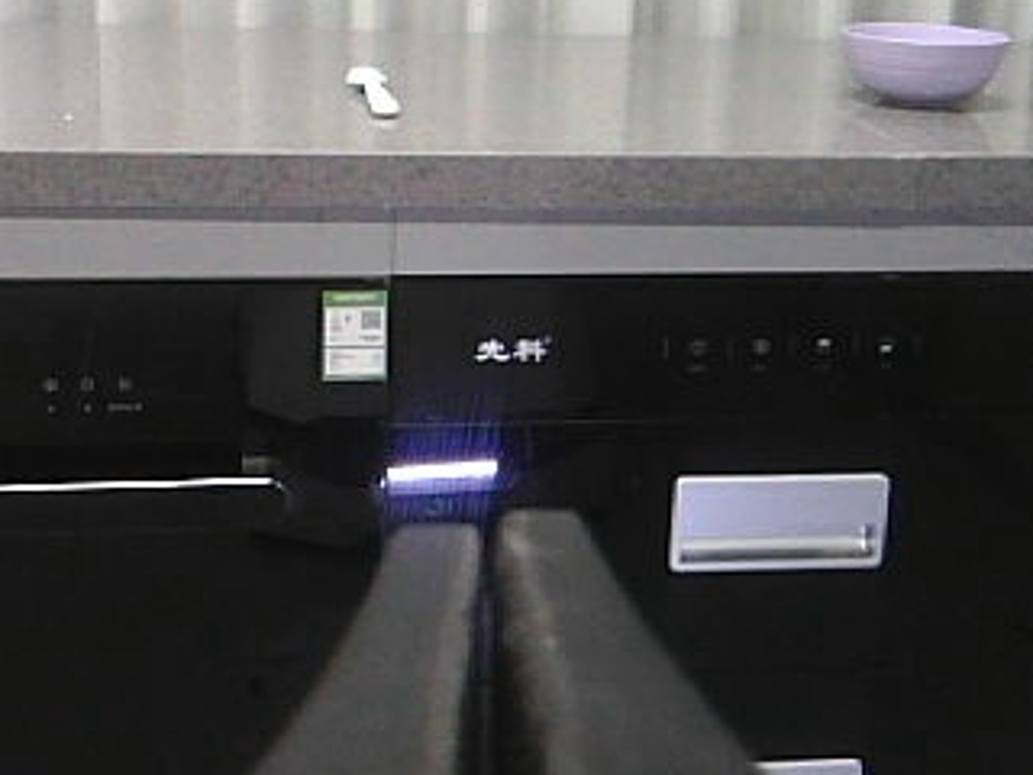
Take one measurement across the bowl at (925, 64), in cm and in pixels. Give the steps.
Actual span ≈ 11.0 cm
Edges: (850, 64), (995, 64)
Apparent span = 995 - 850 = 145 px
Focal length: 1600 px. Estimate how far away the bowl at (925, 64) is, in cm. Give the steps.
Depth = focal length * actual span / apparent span = 1600 * 11.0 / 145 = 121.4 cm
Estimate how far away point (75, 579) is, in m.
1.096
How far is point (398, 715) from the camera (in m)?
0.088
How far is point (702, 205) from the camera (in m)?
1.086
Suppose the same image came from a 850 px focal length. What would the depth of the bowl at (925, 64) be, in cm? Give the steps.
Depth = focal length * actual span / apparent span = 850 * 11.0 / 145 = 64.5 cm
